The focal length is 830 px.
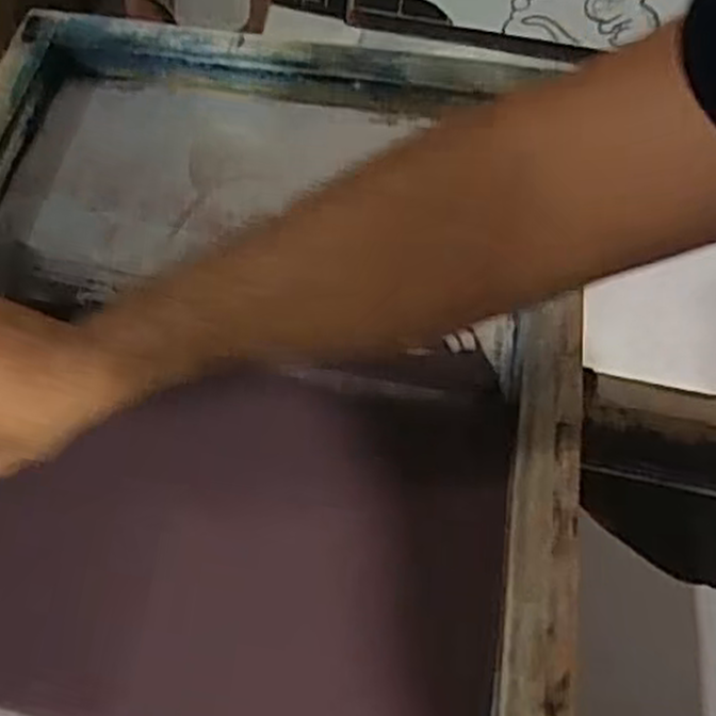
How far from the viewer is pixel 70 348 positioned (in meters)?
0.397

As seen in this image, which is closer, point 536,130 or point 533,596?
point 536,130

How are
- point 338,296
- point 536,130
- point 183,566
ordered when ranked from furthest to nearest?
point 183,566 > point 338,296 > point 536,130

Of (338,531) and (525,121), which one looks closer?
(525,121)

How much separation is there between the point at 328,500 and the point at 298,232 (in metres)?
0.249

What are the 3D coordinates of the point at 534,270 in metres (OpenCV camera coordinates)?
(0.069, -0.036, 0.338)

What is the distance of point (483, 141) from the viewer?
326 millimetres

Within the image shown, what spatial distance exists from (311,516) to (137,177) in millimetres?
300

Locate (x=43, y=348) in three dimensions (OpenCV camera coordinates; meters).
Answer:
(-0.157, -0.004, 0.403)

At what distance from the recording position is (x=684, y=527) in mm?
564

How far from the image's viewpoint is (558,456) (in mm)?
515

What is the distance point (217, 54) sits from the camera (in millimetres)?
650

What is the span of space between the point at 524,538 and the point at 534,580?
0.022 m

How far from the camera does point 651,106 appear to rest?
28.7 cm

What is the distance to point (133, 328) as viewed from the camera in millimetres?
386

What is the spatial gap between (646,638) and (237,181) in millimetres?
436

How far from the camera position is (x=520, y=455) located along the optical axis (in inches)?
20.08

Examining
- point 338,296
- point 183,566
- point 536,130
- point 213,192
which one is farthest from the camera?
point 213,192

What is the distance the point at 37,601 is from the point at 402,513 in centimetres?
23.7

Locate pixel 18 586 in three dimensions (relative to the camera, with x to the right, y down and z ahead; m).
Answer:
(-0.210, 0.140, 0.513)

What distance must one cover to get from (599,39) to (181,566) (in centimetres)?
149.1

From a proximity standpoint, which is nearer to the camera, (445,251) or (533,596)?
(445,251)

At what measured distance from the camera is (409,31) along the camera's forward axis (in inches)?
67.24
